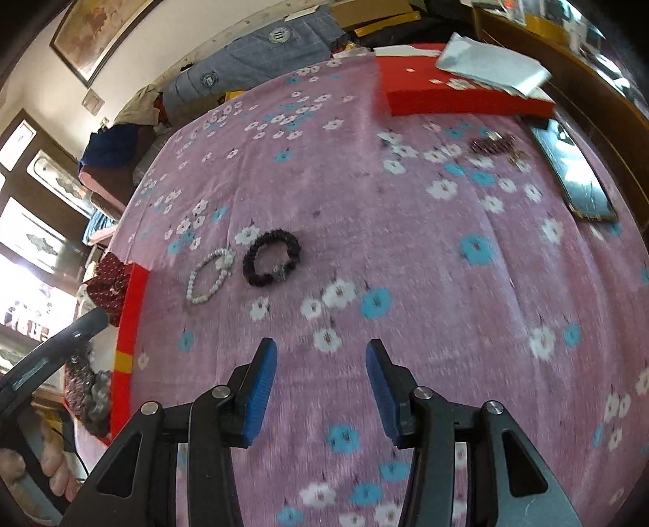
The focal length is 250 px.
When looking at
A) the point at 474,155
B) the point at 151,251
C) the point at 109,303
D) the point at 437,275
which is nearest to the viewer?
the point at 437,275

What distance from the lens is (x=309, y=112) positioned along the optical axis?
1.015 feet

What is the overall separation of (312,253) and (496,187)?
0.178 meters

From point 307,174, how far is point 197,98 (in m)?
1.708

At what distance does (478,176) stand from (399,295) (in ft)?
0.454

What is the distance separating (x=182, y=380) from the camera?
0.678 feet

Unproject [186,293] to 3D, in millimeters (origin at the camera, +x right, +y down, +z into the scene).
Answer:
(-148, 15, 248)

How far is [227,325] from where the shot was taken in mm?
212

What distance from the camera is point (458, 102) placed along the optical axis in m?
0.203

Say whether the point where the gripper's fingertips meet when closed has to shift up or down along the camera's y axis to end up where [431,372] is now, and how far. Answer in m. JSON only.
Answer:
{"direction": "down", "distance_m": 0.023}

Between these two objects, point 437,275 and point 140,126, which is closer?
point 437,275

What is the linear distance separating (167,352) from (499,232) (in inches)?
13.27

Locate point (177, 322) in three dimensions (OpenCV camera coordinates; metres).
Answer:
(-0.156, 0.046, 0.238)

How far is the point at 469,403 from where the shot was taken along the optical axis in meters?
0.124

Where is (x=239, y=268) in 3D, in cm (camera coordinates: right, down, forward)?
(-7.8, -1.1, 23.2)

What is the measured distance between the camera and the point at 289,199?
24.5 cm

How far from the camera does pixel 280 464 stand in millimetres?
147

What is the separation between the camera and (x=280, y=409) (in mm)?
166

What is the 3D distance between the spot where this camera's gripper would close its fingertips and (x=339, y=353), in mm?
44

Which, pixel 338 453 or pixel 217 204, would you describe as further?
pixel 217 204

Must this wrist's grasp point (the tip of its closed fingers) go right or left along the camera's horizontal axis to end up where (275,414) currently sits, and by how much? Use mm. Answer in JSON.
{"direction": "left", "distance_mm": 35}

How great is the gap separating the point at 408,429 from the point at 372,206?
180 mm

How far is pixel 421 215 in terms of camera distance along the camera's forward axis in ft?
0.611

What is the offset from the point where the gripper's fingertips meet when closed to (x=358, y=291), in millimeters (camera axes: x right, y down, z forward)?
(27, -28, 52)

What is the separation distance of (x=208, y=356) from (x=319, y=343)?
0.109m

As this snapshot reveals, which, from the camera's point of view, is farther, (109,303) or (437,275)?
(109,303)

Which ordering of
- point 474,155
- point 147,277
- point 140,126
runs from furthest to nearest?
1. point 140,126
2. point 147,277
3. point 474,155
